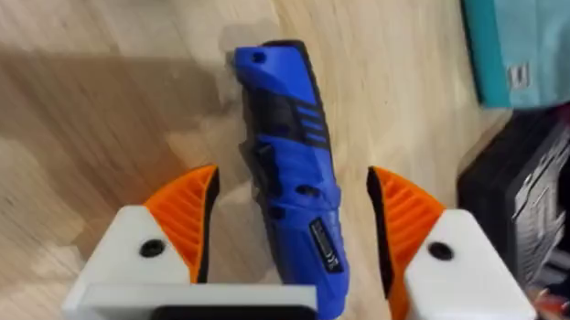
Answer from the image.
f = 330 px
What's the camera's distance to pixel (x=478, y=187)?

37.8 cm

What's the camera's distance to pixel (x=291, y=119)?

18.5 cm

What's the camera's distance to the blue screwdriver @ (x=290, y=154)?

19.2 cm

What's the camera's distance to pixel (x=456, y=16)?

32.1 cm

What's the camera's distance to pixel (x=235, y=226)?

22.4 cm

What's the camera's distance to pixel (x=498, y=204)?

37.0 cm

